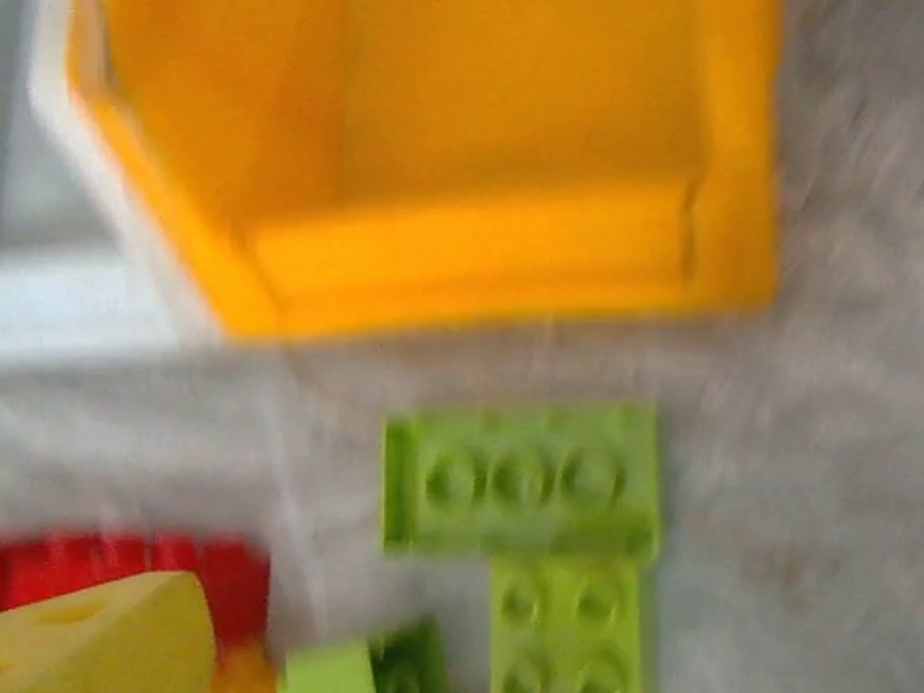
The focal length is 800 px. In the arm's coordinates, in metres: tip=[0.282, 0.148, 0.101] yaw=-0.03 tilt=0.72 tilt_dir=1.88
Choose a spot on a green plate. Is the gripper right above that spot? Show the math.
Green plate: pixel (520, 483)
Going straight down, the gripper lands at: (693, 550)
Offset right in the picture: about -0.036 m
Offset up in the picture: about 0.016 m
Picture right, in the arm's axes = (cos(yaw), sin(yaw)) = (cos(-0.03), sin(-0.03)) = (1.000, -0.030)
Picture up, in the arm's axes = (-sin(yaw), cos(yaw)) = (0.030, 1.000)
Move = offset right * picture right + offset up * picture up = -0.036 * (1.000, -0.030) + 0.016 * (0.030, 1.000) = (-0.036, 0.017) m
New position = tip + move = (0.282, 0.148) + (-0.036, 0.017) = (0.246, 0.165) m
Distance to move = sqrt((-0.036)^2 + 0.017^2) = 0.040 m
Lined up (within 0.02 m)? 0.040 >= 0.02, so no
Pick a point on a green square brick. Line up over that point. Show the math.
Green square brick: pixel (569, 640)
Going straight down, the gripper lands at: (693, 550)
Offset right in the picture: about -0.023 m
Offset up in the picture: about -0.016 m
Picture right, in the arm's axes = (cos(yaw), sin(yaw)) = (cos(-0.03), sin(-0.03)) = (1.000, -0.030)
Picture up, in the arm's axes = (-sin(yaw), cos(yaw)) = (0.030, 1.000)
Move = offset right * picture right + offset up * picture up = -0.023 * (1.000, -0.030) + (-0.016) * (0.030, 1.000) = (-0.023, -0.015) m
New position = tip + move = (0.282, 0.148) + (-0.023, -0.015) = (0.259, 0.133) m
Distance to move = sqrt((-0.023)^2 + (-0.015)^2) = 0.027 m
Lined up already (within 0.02 m)? 0.027 >= 0.02, so no
